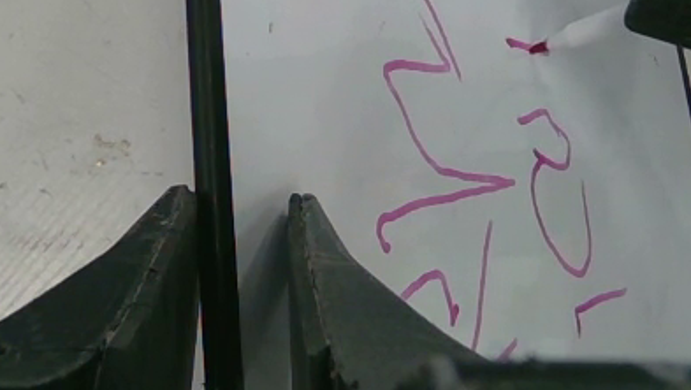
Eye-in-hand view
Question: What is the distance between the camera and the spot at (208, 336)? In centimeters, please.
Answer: 13.3 centimeters

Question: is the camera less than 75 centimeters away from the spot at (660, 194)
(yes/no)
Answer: yes

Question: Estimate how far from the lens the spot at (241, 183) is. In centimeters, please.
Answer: 14.1 centimeters

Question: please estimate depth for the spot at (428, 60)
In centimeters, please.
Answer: 19.5 centimeters

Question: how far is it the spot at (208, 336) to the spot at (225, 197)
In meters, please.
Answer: 0.024 meters

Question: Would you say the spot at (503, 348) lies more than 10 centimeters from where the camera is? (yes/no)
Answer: yes

